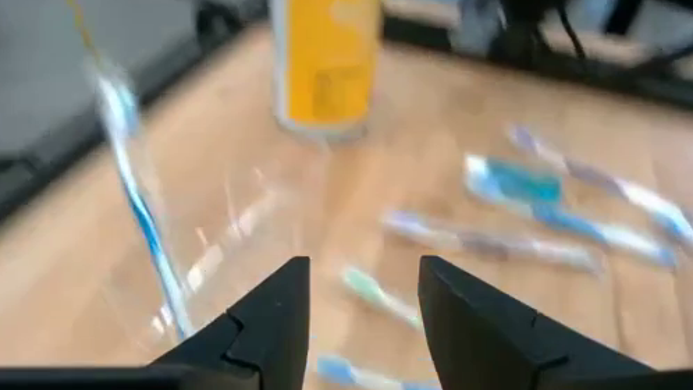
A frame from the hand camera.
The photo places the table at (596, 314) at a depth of 35 centimetres.
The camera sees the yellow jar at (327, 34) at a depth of 39 centimetres.
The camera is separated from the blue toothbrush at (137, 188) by 40 centimetres.
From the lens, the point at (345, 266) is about 37 centimetres away.
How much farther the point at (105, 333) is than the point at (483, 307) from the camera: 23 centimetres.
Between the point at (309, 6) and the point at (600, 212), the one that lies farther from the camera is the point at (600, 212).
